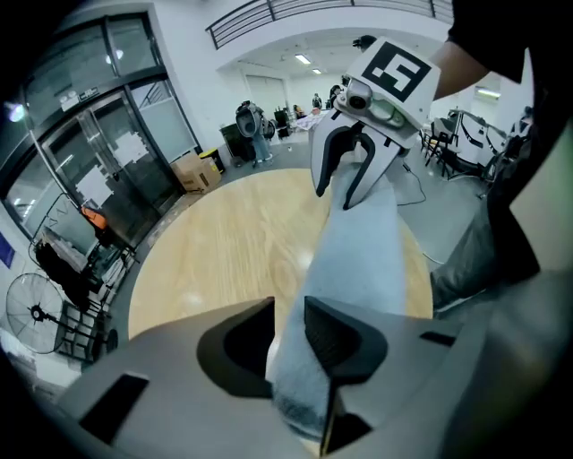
the spot at pixel column 405, row 255 to the spot at pixel column 391, row 157 depth separation: 0.04 m
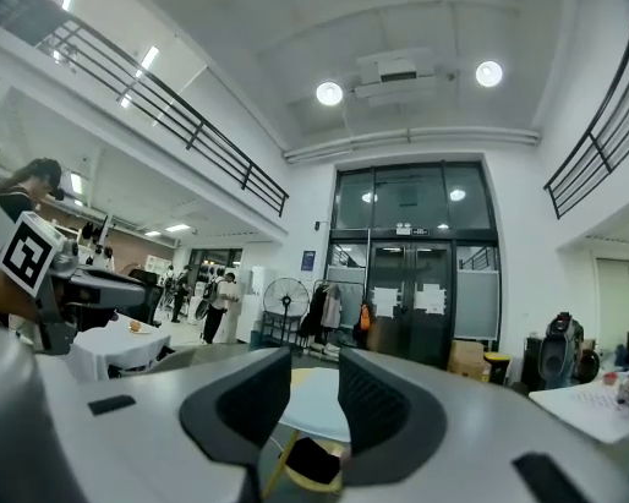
the spot at pixel column 466, row 145 to the table at column 316, row 406 depth separation: 2.46 m
